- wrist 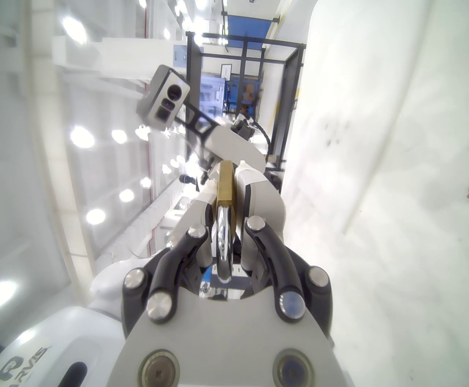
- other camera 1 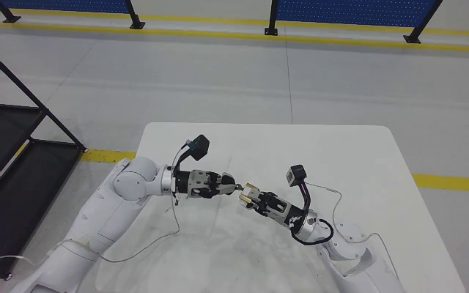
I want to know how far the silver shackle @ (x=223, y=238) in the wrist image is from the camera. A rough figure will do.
about 0.1 metres

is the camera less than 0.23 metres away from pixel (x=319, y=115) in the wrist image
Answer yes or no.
no

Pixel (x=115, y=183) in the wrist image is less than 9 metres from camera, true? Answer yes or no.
yes

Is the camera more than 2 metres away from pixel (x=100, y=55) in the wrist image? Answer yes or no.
yes

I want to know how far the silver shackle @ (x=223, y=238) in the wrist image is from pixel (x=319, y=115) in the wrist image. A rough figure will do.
about 0.3 metres

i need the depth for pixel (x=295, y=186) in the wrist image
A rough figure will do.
about 0.4 metres

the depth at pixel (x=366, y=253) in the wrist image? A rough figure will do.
about 0.2 metres

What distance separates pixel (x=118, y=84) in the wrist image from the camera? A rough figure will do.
about 3.4 metres

